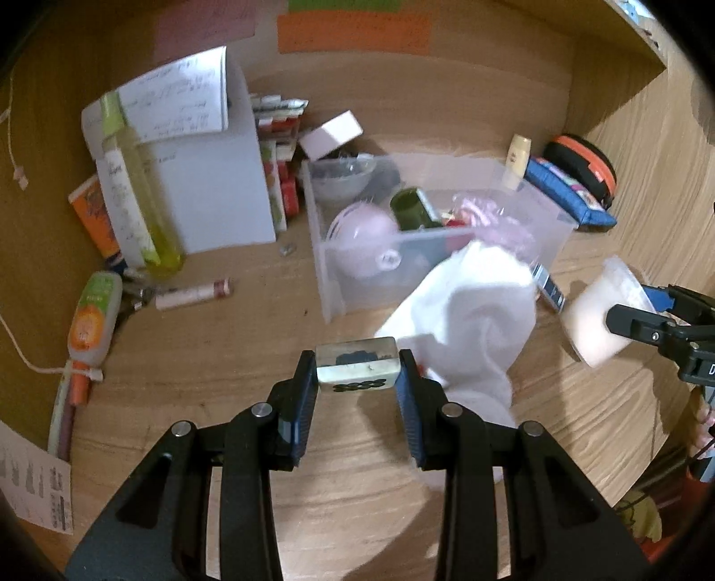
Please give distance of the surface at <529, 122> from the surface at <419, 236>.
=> 42.5 cm
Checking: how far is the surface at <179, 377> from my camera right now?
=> 17.6 cm
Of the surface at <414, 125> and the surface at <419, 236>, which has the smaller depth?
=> The surface at <419, 236>
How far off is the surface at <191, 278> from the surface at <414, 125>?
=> 36.7 cm
